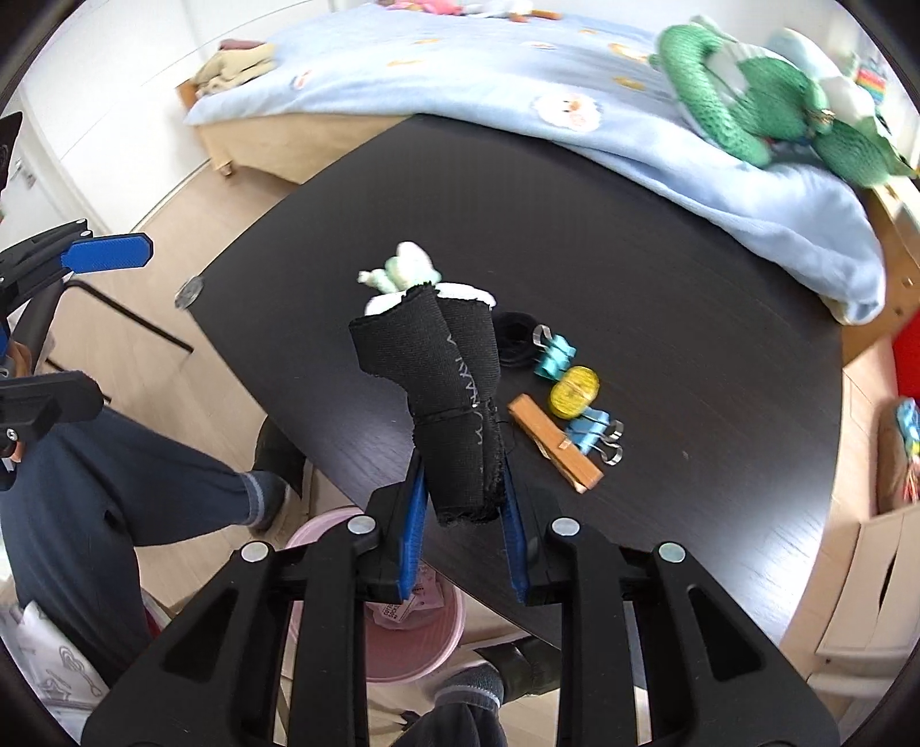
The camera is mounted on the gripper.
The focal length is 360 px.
- Does the yellow tape roll fall short of being as far from the camera as the rolled black sock @ (455, 397)?
- No
- If they were exactly equal in size, which would fill less of the frame: the rolled black sock @ (455, 397) or the wooden clothespin?
- The wooden clothespin
